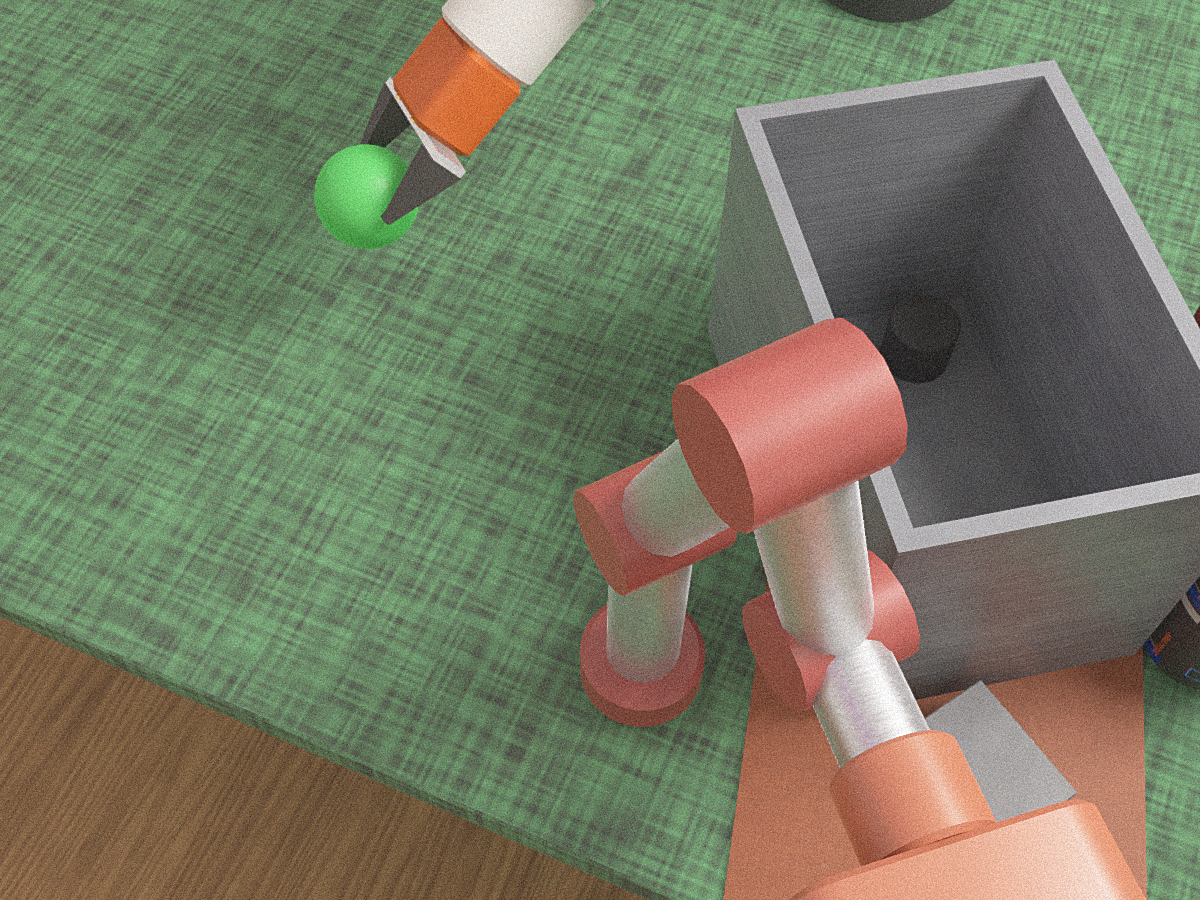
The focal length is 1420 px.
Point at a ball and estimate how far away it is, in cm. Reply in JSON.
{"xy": [361, 196], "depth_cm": 88.8}
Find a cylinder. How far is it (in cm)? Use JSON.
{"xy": [920, 338], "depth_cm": 97.0}
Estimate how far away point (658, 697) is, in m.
0.844
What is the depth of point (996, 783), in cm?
81.2
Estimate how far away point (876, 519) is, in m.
0.710
